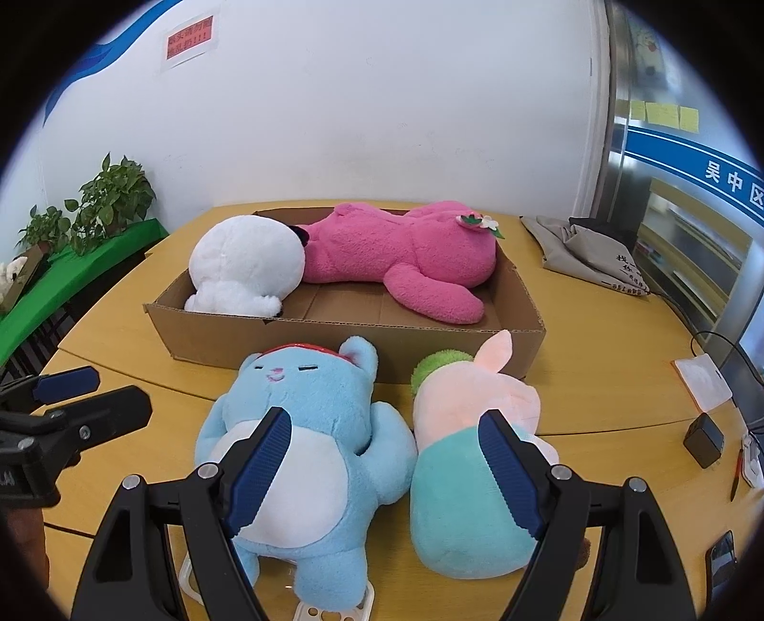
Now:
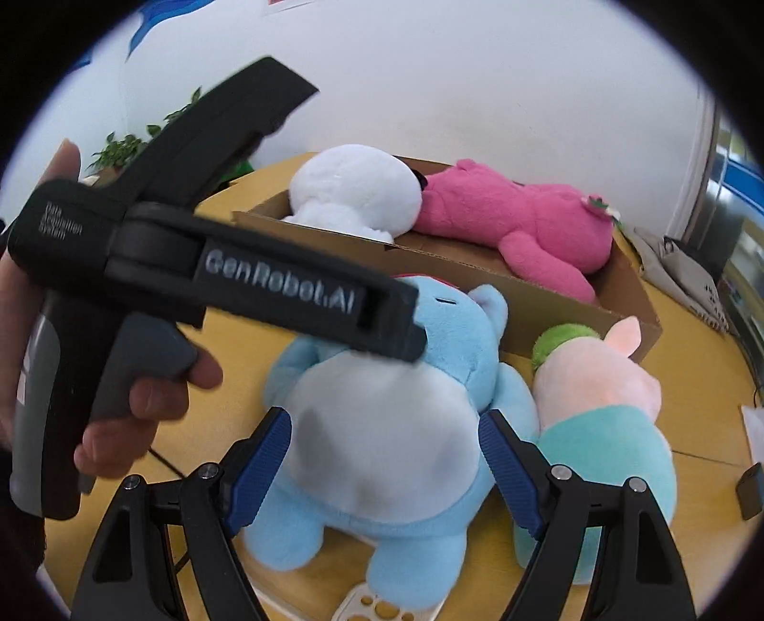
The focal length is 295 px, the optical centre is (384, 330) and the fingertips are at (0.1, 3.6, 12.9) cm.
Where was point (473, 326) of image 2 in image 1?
[334, 384]
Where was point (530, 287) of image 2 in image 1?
[395, 329]
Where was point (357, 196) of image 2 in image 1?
[242, 270]
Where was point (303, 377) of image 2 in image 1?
[217, 445]
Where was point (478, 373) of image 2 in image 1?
[341, 422]
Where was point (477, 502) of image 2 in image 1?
[361, 523]
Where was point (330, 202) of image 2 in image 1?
[221, 280]
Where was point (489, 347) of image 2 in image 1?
[352, 397]
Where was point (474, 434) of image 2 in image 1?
[343, 473]
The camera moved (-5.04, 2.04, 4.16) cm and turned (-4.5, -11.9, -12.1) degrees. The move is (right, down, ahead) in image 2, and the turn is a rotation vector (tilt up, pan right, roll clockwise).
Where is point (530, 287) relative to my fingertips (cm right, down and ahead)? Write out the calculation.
In image 1: (395, 329)
Lens distortion: too large to triangulate
Depth by eye ≈ 20.7 cm
Right of the camera ≈ 11.3 cm
Down from the camera ≈ -3.3 cm
Offset = (right, down, depth) − fingertips = (11.3, -3.3, 20.7) − (0.1, 3.6, 12.9) = (11.2, -6.9, 7.8) cm
Would closing now pinch that exact spot? no
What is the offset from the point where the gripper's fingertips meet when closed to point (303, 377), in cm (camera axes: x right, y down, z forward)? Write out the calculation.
In image 1: (217, 445)
Lens distortion: too large to triangulate
Depth by eye ≈ 15.4 cm
Right of the camera ≈ -4.4 cm
Down from the camera ≈ 2.5 cm
Offset = (right, down, depth) − fingertips = (-4.4, 2.5, 15.4) − (0.1, 3.6, 12.9) = (-4.5, -1.1, 2.5) cm
Would closing now pinch that exact spot? no
